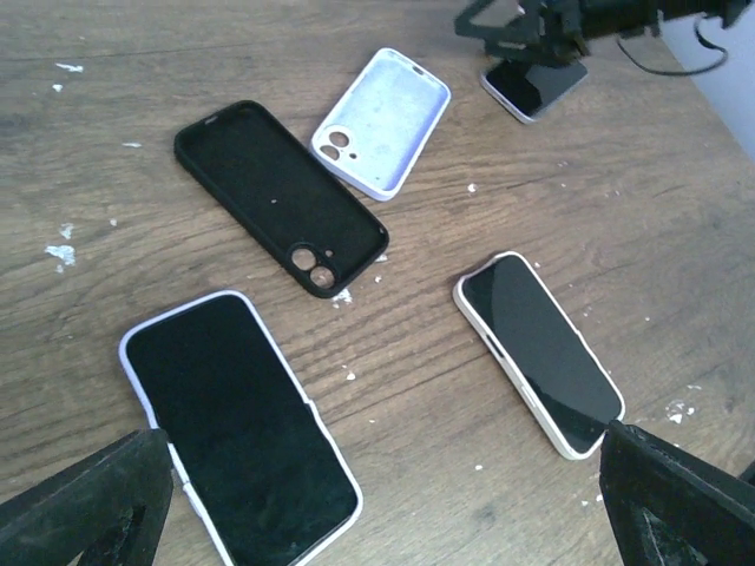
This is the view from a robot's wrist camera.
how far to the phone case at pixel x=375, y=132 from gripper tips in each direction Answer: Travel 1 centimeter left, 3 centimeters up and 32 centimeters forward.
